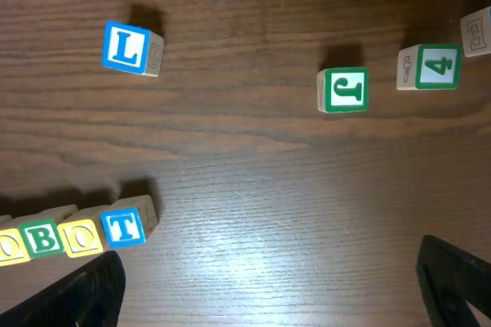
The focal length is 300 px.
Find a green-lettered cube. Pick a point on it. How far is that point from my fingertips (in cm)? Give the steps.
Where the fingertips would meet: at (260, 270), depth ~ 9.5 cm
Green-lettered cube: at (429, 62), depth ~ 20.0 cm
Forward = object depth - fingertip depth = 20.0 - 9.5 = 10.5 cm
Right of the fingertips ~ 11.5 cm
Down from the fingertips ~ -10.3 cm
Straight-line distance = sqrt(forward**2 + right**2 + down**2) = sqrt(10.5**2 + 11.5**2 + (-10.3)**2) = 18.7 cm
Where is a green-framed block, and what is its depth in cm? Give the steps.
Pixel: (39, 232)
Edges: (35, 221), (47, 256)
Apparent size = sqrt((47 - 35)**2 + (256 - 221)**2) = 37 px
True size ~ 3.0 cm
Distance = focal length * true size / apparent size = 300 * 3.0 / 37 = 24.3 cm
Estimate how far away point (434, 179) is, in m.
0.25
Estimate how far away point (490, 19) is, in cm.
19.4
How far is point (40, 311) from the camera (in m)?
0.06
